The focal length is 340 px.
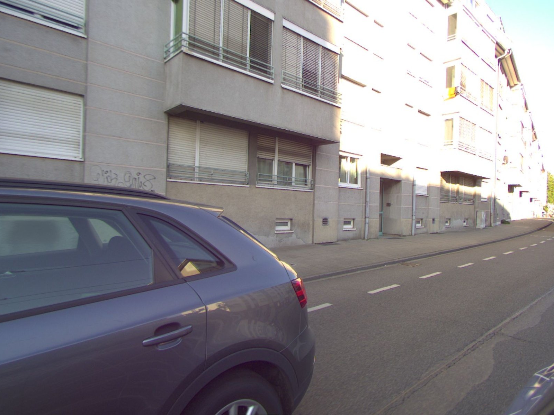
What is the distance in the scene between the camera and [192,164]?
8723mm

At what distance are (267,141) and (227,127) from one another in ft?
4.76

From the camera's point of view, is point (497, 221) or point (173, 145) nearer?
point (173, 145)

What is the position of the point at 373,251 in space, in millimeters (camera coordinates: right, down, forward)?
(2867, 1266, 10318)

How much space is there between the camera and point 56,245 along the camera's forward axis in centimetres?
198

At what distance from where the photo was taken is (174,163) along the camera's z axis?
839 cm

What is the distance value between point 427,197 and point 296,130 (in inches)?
419

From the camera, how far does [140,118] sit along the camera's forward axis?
25.5ft

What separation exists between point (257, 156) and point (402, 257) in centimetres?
498

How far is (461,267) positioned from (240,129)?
6695 mm

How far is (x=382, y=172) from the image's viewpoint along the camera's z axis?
47.9ft

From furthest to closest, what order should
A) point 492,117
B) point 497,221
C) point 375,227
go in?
point 497,221 → point 492,117 → point 375,227

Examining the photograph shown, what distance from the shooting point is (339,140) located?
11208 millimetres

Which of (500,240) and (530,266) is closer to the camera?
(530,266)

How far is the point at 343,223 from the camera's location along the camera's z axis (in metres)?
13.0

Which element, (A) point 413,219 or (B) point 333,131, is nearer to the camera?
(B) point 333,131

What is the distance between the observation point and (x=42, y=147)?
662 cm

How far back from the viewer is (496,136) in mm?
24121

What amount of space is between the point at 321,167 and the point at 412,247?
3.95 metres

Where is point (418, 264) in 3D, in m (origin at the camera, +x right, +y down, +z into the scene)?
(3.59, 1.39, 8.84)

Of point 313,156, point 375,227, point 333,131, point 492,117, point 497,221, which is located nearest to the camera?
point 333,131

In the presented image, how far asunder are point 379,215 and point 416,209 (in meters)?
3.01

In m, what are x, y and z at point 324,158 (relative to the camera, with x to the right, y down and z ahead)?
(1.69, -1.66, 12.09)
